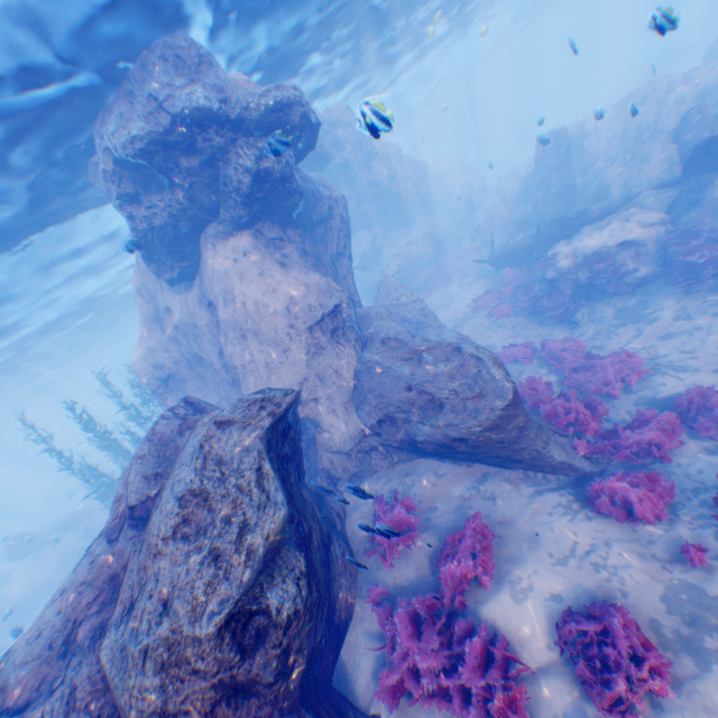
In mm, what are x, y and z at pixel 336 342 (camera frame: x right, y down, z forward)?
(-645, -456, 10070)

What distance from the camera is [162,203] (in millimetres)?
10172

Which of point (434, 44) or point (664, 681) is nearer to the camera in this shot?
point (664, 681)

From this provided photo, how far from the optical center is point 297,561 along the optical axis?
4770 mm

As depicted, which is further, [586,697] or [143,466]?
[143,466]

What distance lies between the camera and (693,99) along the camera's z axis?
14.9 meters

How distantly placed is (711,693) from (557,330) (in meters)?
12.2

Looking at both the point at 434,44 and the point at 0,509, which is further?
the point at 0,509

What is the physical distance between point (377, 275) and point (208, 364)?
1514 cm

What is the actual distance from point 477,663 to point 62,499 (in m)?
49.5

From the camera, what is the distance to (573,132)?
20.2 m

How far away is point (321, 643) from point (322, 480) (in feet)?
14.3

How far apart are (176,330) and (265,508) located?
1082 centimetres

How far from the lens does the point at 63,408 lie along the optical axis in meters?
62.6

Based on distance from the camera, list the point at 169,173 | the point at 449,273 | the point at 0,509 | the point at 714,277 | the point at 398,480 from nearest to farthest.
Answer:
the point at 398,480
the point at 169,173
the point at 714,277
the point at 449,273
the point at 0,509

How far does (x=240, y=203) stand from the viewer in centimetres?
1004

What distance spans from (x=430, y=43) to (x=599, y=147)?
1470 centimetres

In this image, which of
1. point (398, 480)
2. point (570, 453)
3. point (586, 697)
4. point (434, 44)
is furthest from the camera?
point (434, 44)

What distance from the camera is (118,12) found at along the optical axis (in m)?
7.73

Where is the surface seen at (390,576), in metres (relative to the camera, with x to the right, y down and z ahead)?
(0.57, 3.89, 6.44)

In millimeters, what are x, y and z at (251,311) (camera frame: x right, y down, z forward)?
(-3008, -1339, 10078)

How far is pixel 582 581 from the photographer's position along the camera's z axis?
5.19 meters

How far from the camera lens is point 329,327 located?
33.2 feet
